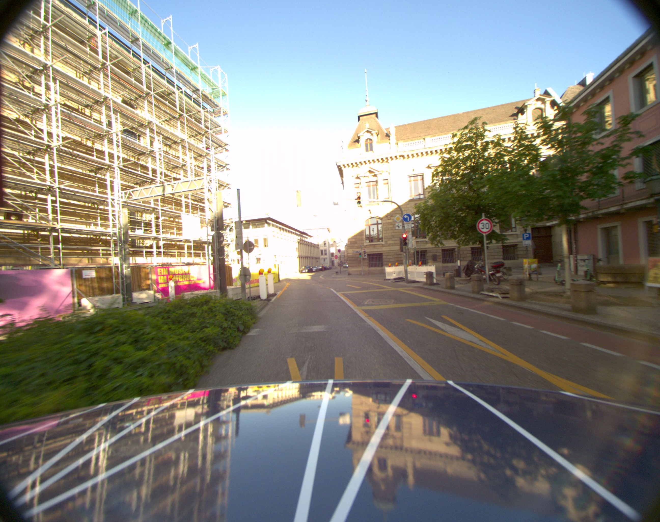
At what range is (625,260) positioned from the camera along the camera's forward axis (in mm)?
12387

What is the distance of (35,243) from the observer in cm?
1238

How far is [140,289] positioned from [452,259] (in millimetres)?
29680

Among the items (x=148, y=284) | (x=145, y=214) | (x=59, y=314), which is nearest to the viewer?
(x=59, y=314)

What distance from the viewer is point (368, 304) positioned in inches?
362

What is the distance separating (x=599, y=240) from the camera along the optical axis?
13.9 m

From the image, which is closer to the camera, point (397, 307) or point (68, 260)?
point (397, 307)

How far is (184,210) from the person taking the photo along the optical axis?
2150 centimetres

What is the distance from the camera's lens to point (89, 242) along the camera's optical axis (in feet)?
47.7

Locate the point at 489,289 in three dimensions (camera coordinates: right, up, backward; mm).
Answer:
(7873, -1291, -11509)

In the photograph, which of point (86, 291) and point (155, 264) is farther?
point (155, 264)

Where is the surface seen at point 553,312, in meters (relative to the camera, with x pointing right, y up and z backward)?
(6.19, -1.35, -6.44)

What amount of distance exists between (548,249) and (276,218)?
1642 inches

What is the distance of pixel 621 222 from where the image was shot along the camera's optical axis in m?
12.5

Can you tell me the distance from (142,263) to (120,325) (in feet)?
58.8

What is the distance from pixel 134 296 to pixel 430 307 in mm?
12607

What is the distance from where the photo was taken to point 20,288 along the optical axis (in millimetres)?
7579

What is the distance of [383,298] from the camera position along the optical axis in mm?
10647

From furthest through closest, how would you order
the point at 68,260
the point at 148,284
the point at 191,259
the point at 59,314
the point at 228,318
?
the point at 191,259 > the point at 68,260 > the point at 148,284 > the point at 59,314 > the point at 228,318

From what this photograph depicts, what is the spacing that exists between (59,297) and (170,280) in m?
4.03

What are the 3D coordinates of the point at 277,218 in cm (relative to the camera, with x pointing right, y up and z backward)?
(-1184, 1004, -5151)

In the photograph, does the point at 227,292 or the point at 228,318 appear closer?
the point at 228,318

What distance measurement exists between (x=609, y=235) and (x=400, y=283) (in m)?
12.3
